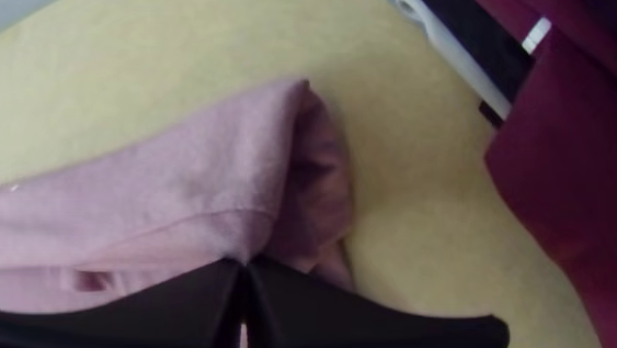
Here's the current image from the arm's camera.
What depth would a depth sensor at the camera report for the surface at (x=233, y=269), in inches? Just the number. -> 3.4
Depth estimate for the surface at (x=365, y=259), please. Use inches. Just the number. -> 5.9
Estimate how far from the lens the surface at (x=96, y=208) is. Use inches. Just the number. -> 6.7
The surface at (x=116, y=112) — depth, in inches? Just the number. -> 7.4
